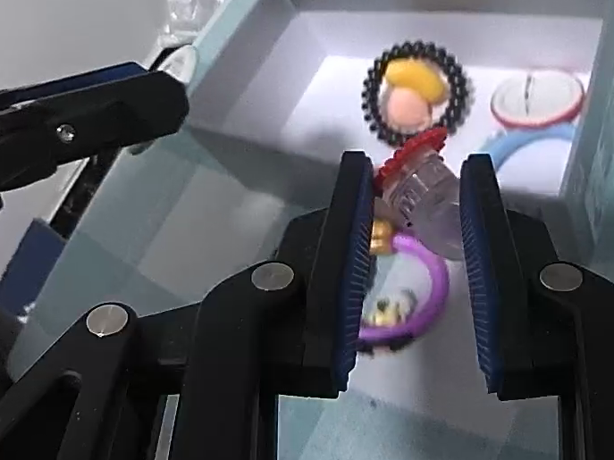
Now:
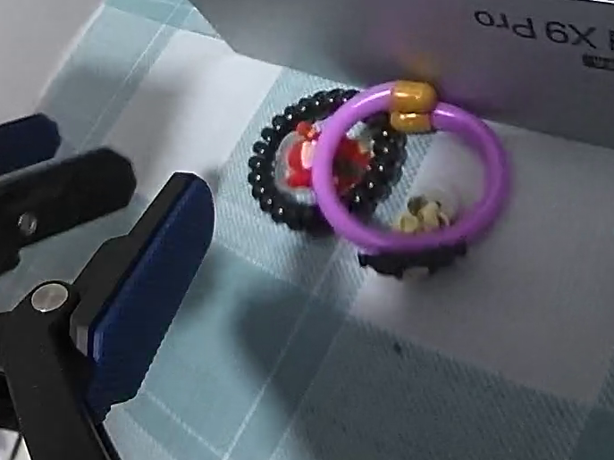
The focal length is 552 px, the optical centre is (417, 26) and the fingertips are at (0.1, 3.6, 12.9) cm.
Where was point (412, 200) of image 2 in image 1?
[380, 302]
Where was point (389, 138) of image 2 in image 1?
[365, 260]
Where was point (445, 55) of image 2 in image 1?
[401, 198]
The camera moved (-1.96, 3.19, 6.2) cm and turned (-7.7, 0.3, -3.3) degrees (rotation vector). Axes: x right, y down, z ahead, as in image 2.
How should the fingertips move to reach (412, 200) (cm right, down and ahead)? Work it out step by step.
Match in image 1: (380, 302)
Lens distortion: too large to triangulate
Depth by eye ≈ 14.7 cm
Right of the camera ≈ -0.1 cm
Down from the camera ≈ 4.8 cm
Offset = (right, down, depth) − fingertips = (-0.1, 4.8, 14.7) − (0.1, 3.6, 12.9) = (-0.2, 1.2, 1.8) cm
Between the fingers? maybe
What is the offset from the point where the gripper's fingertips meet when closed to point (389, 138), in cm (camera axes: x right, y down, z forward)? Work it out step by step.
Match in image 1: (365, 260)
Lens distortion: too large to triangulate
Depth by eye ≈ 16.4 cm
Right of the camera = (x − centre x) × depth / focal length = (389 − 417) × 16.4 / 552 = -0.8 cm
Down from the camera = (y − centre y) × depth / focal length = (138 − 26) × 16.4 / 552 = 3.3 cm
Offset = (right, down, depth) − fingertips = (-0.8, 3.3, 16.4) − (0.1, 3.6, 12.9) = (-0.9, -0.3, 3.5) cm
Between the fingers? no
